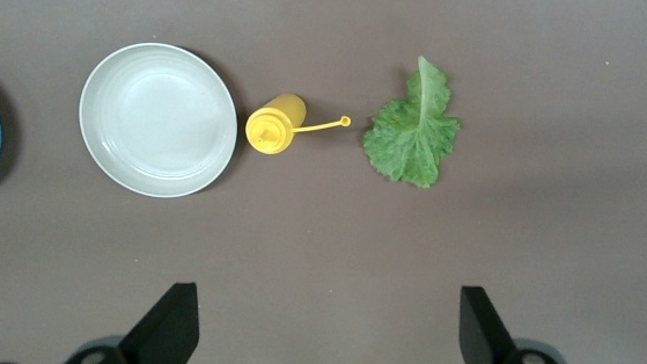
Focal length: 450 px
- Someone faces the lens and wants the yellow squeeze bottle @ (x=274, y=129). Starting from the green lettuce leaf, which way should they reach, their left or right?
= right
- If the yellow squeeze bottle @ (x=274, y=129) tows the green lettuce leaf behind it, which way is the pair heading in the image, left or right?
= left
